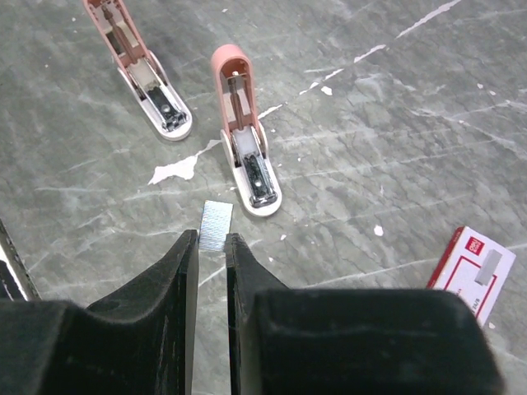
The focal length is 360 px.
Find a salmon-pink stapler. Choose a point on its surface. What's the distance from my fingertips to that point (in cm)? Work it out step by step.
Where the fingertips would meet: at (214, 240), depth ~ 14.9 cm
Salmon-pink stapler: at (142, 73), depth ~ 25.4 cm
Forward = object depth - fingertip depth = 25.4 - 14.9 = 10.5 cm
Right of the fingertips ~ -5.5 cm
Down from the fingertips ~ -10.6 cm
Total distance = sqrt(forward**2 + right**2 + down**2) = sqrt(10.5**2 + (-5.5)**2 + (-10.6)**2) = 15.9 cm
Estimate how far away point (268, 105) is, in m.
0.272
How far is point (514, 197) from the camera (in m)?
0.260
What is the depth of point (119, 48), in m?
0.244
